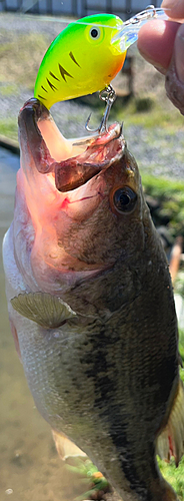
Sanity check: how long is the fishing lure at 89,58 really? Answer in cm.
around 7.0 cm

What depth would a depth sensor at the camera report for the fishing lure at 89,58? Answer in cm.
around 30.8 cm

